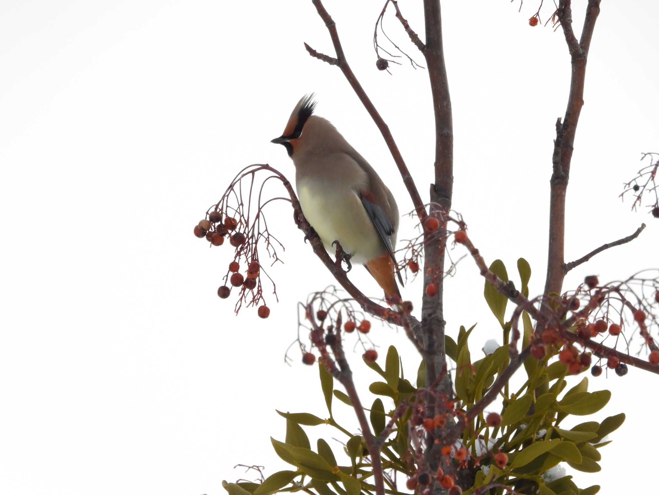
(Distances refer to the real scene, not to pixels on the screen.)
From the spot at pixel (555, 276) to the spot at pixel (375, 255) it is 0.195 meters.
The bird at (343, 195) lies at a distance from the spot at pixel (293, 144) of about 0.070 meters.
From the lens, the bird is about 0.841 meters away.
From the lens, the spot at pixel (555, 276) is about 0.691 meters away.
